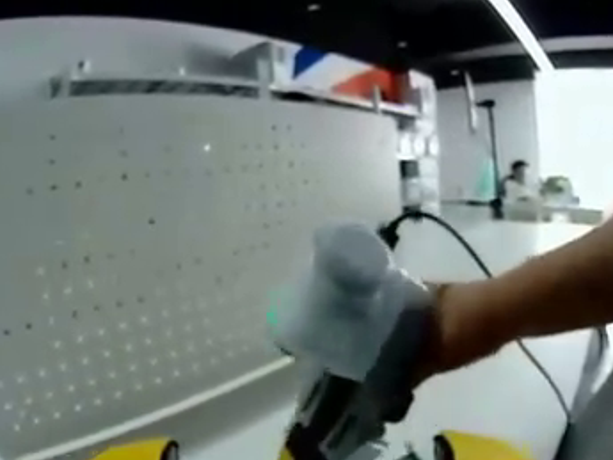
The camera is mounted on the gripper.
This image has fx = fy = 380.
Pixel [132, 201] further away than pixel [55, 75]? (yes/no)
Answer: no
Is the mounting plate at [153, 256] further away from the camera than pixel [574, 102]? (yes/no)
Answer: no
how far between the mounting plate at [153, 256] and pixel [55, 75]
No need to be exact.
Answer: It comes to 2698 mm.
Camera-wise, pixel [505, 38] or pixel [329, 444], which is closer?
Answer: Closer: pixel [329, 444]
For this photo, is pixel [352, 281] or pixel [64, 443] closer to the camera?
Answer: Pixel [352, 281], I think.
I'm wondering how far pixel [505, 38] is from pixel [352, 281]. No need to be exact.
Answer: About 5102 mm.
